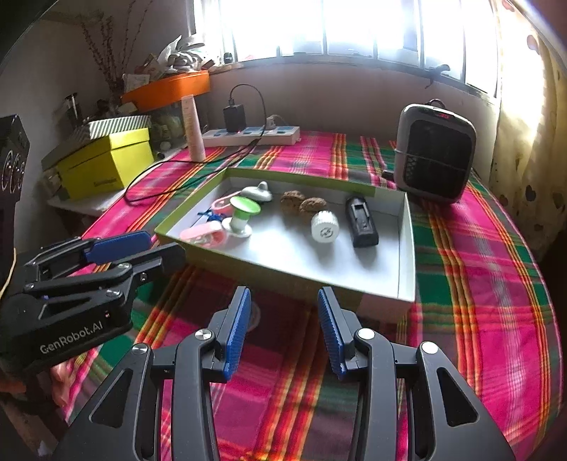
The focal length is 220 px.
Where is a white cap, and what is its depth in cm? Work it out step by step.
Pixel: (324, 227)
Edges: (324, 210), (325, 243)
Span in the image = sqrt((325 - 324)^2 + (243 - 210)^2) = 33 px
True span: about 3.2 cm
Distance = focal length * true span / span in the image = 220 * 3.2 / 33 = 21.3 cm
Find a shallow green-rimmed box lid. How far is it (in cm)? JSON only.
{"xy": [408, 248], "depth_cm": 17.1}
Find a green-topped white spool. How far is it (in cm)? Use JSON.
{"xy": [243, 214], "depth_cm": 21.4}
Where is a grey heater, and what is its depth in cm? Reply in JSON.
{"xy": [434, 152], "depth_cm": 21.7}
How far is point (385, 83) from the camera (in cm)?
42.6
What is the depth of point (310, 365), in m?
0.13
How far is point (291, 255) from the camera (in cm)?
21.0
